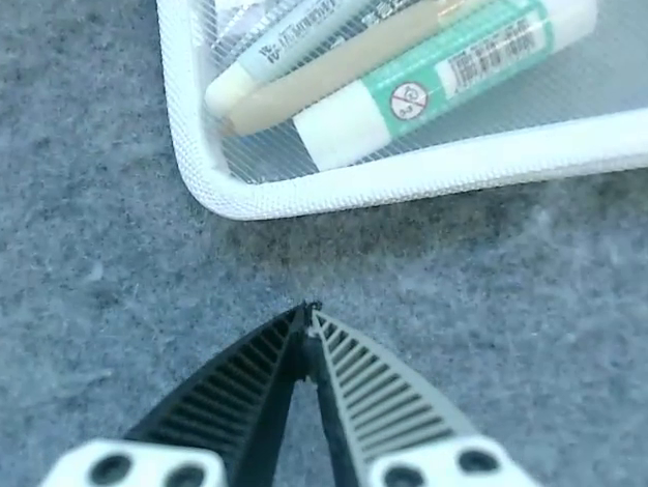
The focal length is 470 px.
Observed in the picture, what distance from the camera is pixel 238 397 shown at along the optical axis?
9.7cm

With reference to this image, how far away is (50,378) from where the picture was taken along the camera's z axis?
0.15 meters

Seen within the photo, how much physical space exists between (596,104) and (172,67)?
0.12m

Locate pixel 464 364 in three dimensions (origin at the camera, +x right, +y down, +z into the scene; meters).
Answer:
(0.039, 0.034, 0.131)

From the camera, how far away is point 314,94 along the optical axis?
130 millimetres

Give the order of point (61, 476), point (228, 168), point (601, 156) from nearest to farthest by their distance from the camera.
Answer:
1. point (61, 476)
2. point (601, 156)
3. point (228, 168)

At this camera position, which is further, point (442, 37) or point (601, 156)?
point (442, 37)

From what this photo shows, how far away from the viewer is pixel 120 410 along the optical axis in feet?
0.49

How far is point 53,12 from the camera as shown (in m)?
0.17

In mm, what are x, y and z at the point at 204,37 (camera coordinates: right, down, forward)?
(-35, -60, 137)

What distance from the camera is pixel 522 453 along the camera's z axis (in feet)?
0.41

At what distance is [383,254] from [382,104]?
0.04 meters

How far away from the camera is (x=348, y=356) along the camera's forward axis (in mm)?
109

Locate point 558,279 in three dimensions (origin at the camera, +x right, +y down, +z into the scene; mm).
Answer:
(64, 10, 129)

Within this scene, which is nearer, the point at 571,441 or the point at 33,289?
the point at 571,441

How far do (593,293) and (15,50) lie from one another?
211 mm

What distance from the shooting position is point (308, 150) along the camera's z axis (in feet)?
0.42

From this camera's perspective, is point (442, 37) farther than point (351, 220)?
No

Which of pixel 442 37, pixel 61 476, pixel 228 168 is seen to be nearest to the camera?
pixel 61 476

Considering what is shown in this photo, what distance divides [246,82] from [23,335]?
0.11 metres

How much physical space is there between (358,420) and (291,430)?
0.183 feet

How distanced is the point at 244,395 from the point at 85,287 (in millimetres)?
88

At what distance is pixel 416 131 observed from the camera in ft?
0.46
